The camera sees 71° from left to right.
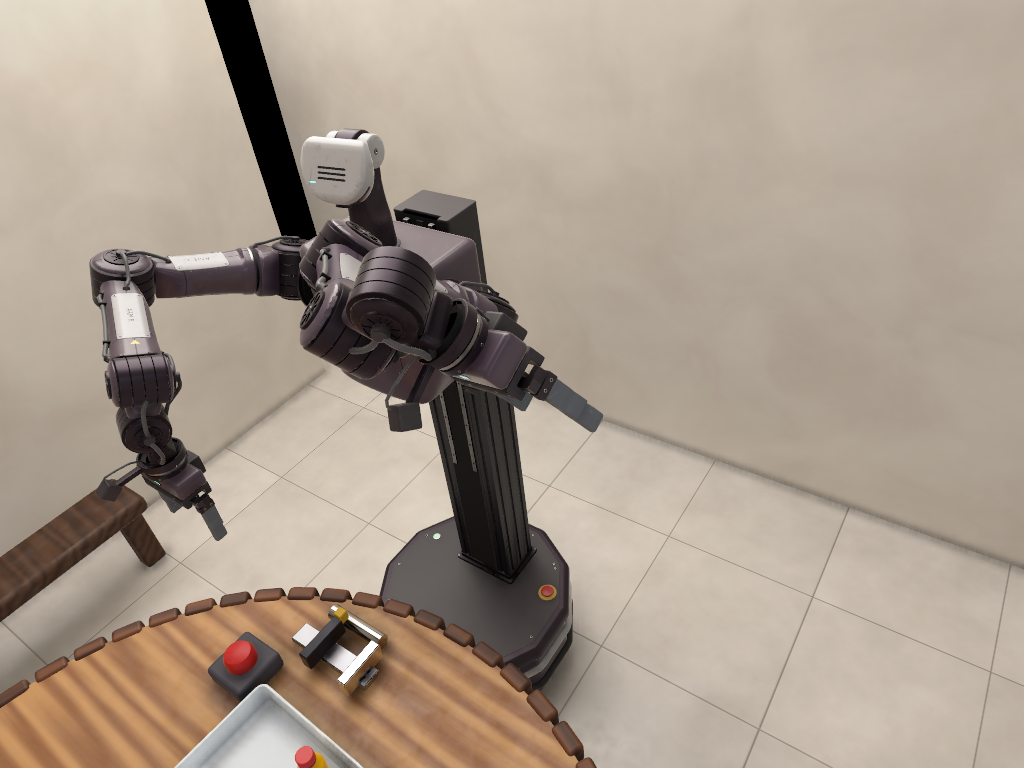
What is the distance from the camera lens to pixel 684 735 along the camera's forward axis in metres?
1.811

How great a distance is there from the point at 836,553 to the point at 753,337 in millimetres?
709

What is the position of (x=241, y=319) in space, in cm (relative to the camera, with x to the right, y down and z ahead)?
(-102.8, -24.5, 272.3)

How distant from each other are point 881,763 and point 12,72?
9.206 feet

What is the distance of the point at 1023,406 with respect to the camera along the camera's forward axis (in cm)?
181.9

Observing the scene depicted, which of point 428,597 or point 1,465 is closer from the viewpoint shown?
point 428,597

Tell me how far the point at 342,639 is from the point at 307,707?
0.127 meters

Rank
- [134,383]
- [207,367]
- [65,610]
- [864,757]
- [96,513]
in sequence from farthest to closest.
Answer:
[207,367], [65,610], [96,513], [864,757], [134,383]

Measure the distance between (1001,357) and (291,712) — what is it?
70.60 inches

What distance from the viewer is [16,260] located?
2028mm

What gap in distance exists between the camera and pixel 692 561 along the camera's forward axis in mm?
2215

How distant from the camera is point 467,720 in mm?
1140

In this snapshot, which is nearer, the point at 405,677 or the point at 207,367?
the point at 405,677

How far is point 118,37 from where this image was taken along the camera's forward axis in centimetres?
207.9

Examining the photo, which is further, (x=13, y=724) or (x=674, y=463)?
(x=674, y=463)

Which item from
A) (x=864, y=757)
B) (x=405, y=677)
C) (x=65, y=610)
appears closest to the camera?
(x=405, y=677)

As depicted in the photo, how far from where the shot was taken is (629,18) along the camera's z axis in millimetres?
1826

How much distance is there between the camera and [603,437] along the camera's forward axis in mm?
2683

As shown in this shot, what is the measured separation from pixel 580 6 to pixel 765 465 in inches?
60.37

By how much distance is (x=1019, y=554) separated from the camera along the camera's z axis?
2.066 metres

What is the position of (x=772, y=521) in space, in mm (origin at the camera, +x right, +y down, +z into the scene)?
(838, 442, 2306)

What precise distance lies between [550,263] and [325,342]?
187.8cm

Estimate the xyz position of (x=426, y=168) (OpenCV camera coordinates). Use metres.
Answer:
(-0.302, -0.760, 2.529)
